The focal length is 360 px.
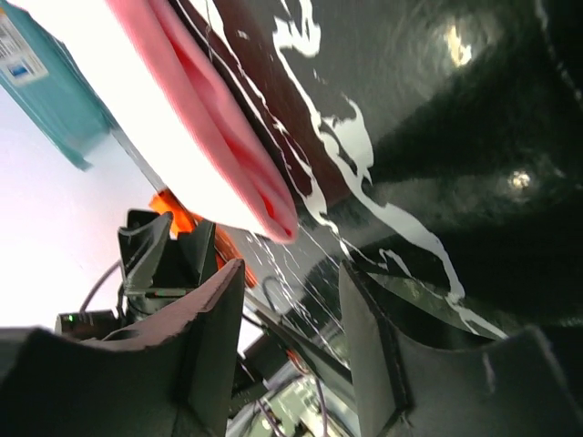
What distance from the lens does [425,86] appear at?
6.3cm

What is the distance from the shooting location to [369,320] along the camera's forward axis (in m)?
0.09

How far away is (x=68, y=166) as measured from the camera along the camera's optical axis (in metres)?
0.71

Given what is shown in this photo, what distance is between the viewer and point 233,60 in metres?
0.11

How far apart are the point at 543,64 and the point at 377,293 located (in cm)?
7.3

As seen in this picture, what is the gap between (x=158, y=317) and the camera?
3.49 inches

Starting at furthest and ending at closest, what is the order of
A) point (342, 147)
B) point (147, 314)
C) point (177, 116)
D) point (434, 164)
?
point (147, 314), point (177, 116), point (342, 147), point (434, 164)

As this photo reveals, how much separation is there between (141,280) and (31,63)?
38.5 cm

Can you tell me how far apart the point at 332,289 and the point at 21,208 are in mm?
736

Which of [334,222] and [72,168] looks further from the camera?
[72,168]

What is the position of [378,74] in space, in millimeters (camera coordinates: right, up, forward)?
(16, 29, 70)

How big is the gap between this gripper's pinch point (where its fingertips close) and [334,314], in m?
0.09

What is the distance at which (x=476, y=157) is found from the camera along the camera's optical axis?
6.5 centimetres

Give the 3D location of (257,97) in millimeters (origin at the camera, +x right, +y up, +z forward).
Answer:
(-12, 41, 117)

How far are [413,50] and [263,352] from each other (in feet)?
1.80

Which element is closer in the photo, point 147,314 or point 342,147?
point 342,147

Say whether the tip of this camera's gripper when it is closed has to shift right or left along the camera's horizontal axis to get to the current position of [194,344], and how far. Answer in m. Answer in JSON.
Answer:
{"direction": "left", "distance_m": 0.020}

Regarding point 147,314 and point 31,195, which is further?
point 31,195

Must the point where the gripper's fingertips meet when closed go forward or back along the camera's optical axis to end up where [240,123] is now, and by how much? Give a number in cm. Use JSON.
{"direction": "back", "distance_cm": 2.0}

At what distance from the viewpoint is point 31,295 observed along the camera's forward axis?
69.3 centimetres

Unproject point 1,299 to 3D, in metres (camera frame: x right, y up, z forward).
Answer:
(-0.561, -0.147, 0.674)

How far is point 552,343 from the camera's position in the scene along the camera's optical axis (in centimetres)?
3.3

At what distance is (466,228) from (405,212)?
1.7 cm

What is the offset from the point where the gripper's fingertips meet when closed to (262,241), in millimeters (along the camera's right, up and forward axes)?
(-21, 6, 105)

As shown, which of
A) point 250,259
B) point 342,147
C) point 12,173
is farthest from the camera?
point 12,173

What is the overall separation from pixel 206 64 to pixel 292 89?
44 mm

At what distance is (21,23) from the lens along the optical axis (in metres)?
0.48
